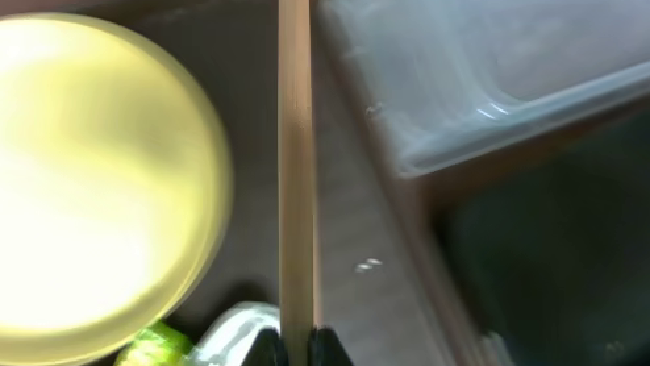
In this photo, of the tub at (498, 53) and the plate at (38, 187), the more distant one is the tub.
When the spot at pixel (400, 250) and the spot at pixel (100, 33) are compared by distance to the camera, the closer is the spot at pixel (100, 33).
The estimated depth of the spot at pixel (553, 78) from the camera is 31.7 cm.
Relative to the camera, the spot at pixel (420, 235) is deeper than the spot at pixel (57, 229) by 4.8 cm.
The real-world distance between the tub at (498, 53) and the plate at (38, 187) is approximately 30.4 cm.
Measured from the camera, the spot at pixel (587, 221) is 30.2 cm away.
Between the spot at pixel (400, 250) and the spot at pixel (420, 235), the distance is 1.6 cm.
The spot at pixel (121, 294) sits 21.9 cm from the camera.
